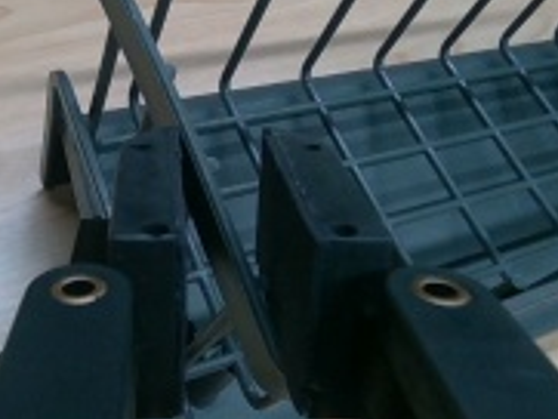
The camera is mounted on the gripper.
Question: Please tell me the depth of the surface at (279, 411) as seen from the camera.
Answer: Roughly 183mm.

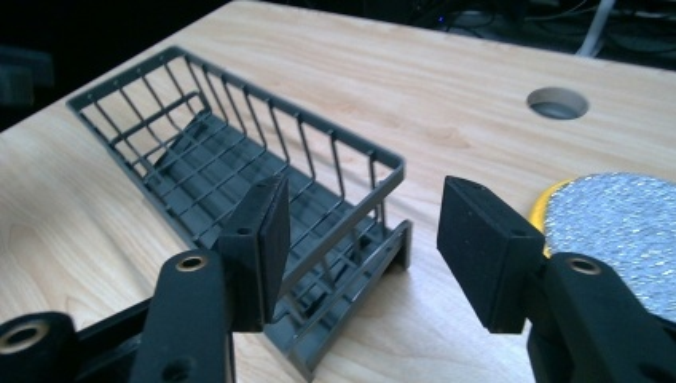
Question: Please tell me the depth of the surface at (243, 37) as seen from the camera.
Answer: Roughly 507mm.

